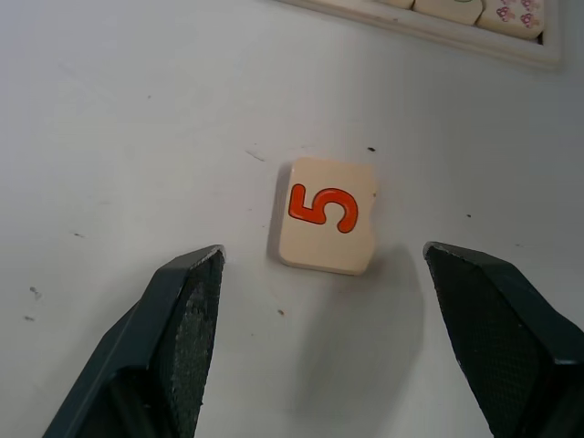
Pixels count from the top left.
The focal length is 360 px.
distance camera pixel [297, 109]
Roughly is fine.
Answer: 127 mm.
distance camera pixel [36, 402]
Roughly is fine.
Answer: 86 mm.
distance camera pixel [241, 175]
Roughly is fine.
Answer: 115 mm.
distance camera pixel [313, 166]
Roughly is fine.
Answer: 115 mm.
